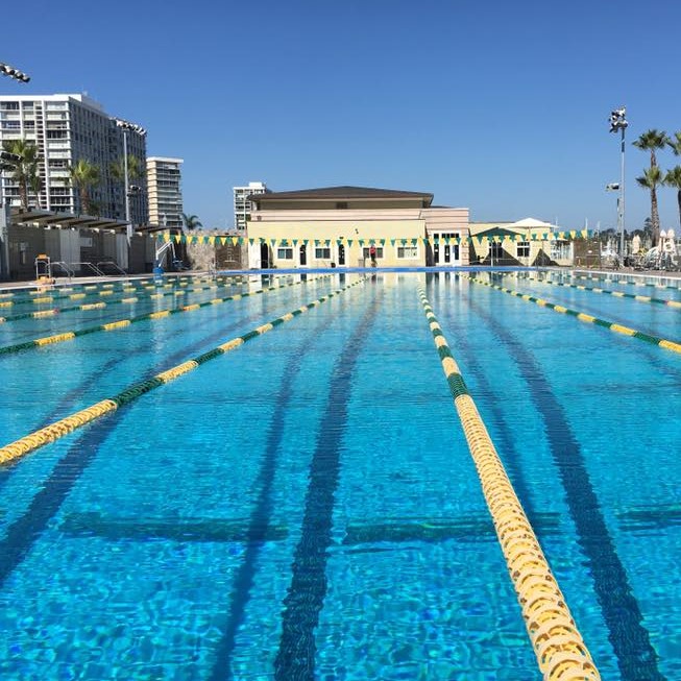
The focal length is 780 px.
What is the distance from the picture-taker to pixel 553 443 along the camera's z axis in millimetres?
5219

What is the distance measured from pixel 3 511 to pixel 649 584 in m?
2.99

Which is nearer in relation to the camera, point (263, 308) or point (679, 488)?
point (679, 488)

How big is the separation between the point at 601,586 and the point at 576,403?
3.61 metres

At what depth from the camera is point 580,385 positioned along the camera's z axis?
7.29 metres

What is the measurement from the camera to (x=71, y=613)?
2873mm

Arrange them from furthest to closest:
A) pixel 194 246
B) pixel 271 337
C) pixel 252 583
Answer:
1. pixel 194 246
2. pixel 271 337
3. pixel 252 583

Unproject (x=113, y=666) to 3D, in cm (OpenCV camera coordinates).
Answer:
(-72, 104, 249)

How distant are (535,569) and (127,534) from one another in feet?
6.03

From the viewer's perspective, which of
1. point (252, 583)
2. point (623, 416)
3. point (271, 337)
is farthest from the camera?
point (271, 337)

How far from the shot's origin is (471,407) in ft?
20.0

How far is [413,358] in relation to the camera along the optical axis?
912 centimetres

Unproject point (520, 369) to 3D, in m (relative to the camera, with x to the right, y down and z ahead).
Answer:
(1.91, 0.31, 8.29)

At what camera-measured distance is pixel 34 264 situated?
98.5 ft

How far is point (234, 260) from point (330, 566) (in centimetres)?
4372

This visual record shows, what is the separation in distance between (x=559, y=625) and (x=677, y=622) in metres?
0.56

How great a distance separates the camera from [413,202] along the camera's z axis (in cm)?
4712

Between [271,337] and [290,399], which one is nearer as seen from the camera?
[290,399]

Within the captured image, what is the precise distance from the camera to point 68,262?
32.3 m

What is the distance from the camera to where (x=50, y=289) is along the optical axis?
79.2ft

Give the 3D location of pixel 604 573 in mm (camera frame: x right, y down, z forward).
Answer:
(1062, 936, 3156)

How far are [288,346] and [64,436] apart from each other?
5195 millimetres

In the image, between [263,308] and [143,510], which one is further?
[263,308]
